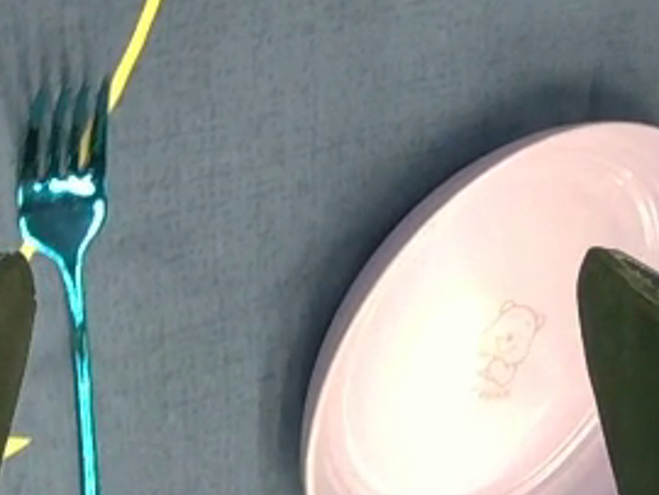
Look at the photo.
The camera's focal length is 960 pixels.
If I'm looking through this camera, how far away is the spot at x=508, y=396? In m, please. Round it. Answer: about 0.39 m
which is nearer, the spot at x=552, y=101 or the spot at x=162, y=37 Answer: the spot at x=162, y=37
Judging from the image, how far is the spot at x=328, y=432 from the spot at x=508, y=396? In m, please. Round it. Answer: about 0.09 m
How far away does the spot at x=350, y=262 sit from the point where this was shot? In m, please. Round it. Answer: about 0.31 m
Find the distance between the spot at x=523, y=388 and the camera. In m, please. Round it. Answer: about 0.39 m
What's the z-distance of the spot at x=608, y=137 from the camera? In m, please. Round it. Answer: about 0.32 m
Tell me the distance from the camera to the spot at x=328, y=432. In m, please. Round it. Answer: about 0.33 m
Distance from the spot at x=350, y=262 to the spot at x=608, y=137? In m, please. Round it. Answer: about 0.10 m
